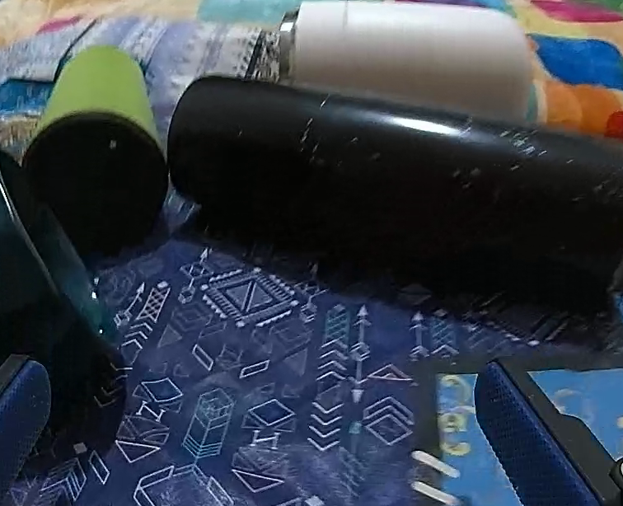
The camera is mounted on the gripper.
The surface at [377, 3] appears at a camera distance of 262 mm.
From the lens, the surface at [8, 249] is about 112 mm away.
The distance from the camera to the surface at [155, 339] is 171 mm.
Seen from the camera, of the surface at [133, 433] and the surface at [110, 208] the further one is the surface at [110, 208].
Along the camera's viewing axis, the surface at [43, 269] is 117 mm out.
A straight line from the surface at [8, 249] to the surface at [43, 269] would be 11 mm long.
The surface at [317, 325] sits 183 mm from the camera.
